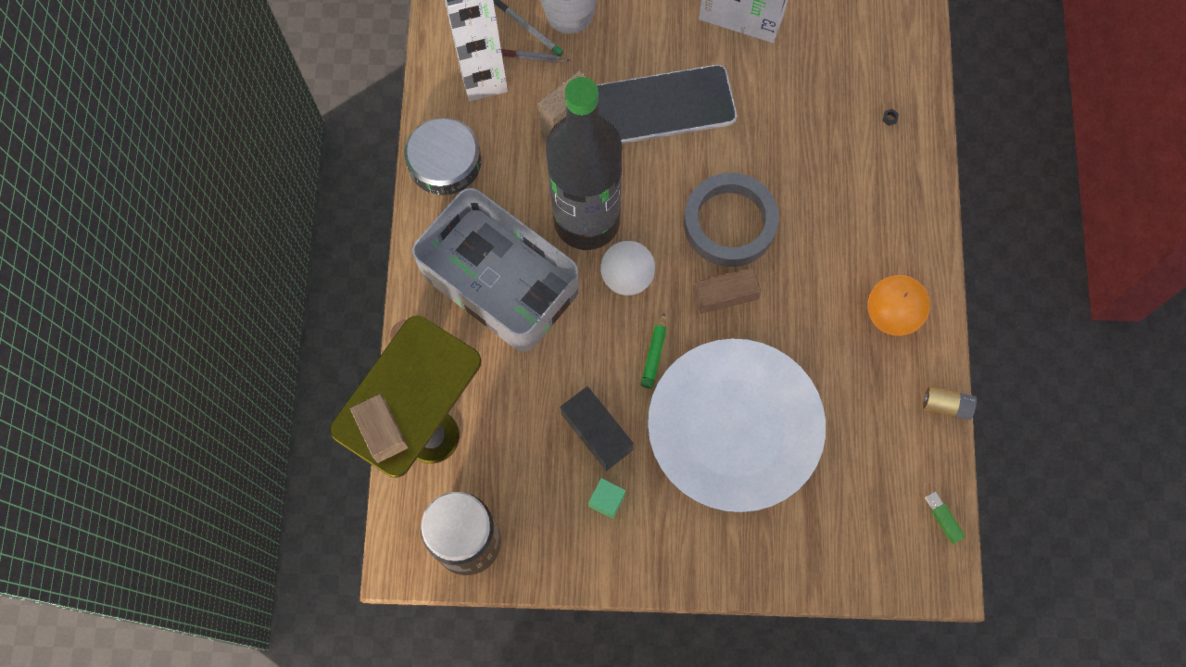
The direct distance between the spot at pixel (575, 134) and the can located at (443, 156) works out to 1 ft.
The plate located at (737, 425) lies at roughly 4 ft from the camera.
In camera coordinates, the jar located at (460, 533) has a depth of 4 ft.
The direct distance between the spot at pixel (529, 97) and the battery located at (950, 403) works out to 2 ft.
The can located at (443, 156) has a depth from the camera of 5 ft.
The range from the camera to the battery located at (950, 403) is 4 ft.
